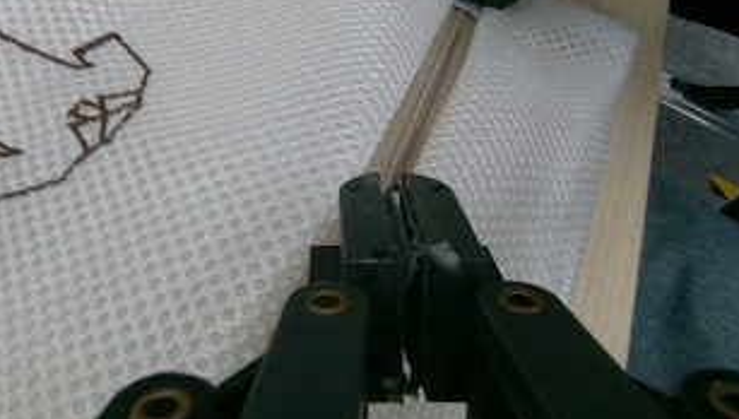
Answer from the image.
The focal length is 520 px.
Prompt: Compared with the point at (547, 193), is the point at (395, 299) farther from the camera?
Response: no

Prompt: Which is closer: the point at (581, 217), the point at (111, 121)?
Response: the point at (111, 121)

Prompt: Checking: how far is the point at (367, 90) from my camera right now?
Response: roughly 181 millimetres

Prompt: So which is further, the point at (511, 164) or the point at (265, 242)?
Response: the point at (511, 164)

